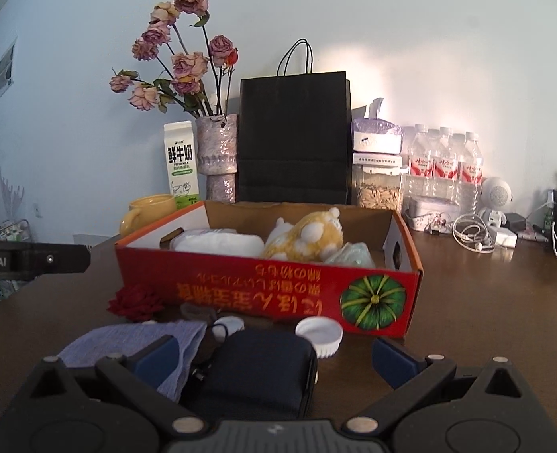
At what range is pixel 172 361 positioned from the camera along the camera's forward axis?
0.350 ft

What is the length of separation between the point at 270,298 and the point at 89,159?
3.667 ft

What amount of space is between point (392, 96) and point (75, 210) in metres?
1.31

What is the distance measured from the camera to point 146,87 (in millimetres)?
597

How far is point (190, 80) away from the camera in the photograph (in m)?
0.57

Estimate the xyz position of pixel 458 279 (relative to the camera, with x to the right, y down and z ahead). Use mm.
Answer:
(255, 66, 359)

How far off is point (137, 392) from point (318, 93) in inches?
24.80

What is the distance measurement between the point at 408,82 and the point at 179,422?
756 millimetres

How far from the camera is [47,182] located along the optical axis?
1.16 m

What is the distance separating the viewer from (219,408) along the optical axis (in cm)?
14.5

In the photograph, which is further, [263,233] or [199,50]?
[199,50]

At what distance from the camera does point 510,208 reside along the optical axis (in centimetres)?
58.8

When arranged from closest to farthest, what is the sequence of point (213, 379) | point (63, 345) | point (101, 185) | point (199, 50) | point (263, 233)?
point (213, 379), point (63, 345), point (263, 233), point (199, 50), point (101, 185)

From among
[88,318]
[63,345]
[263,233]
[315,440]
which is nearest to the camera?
[315,440]

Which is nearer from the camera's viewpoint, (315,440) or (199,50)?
(315,440)

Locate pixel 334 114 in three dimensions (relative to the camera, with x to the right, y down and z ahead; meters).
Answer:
(0.115, -0.236, 0.581)

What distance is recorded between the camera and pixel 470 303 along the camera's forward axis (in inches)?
11.76

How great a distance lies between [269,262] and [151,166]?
2.668ft

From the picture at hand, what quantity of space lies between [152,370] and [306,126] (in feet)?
1.96

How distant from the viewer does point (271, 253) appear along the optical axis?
31.8cm

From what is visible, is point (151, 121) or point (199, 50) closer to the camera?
point (199, 50)

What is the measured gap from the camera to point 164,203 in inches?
20.34

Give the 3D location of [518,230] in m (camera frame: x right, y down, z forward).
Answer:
(0.579, -0.015, 0.544)
